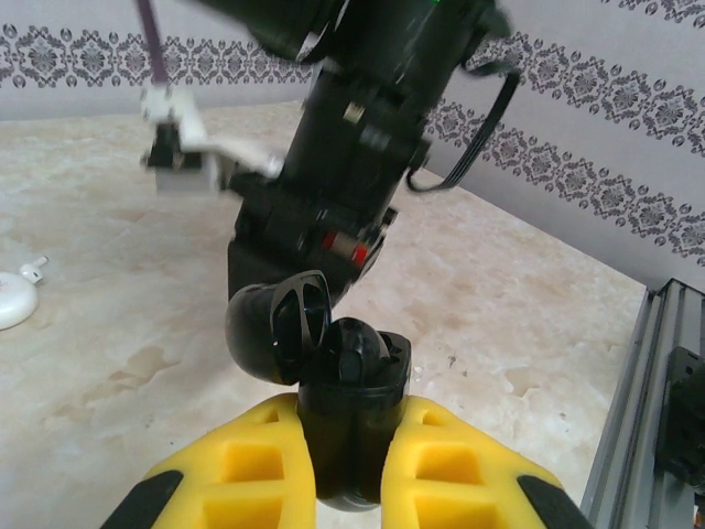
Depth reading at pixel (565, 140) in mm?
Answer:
681
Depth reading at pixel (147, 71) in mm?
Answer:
635
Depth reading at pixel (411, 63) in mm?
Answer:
179
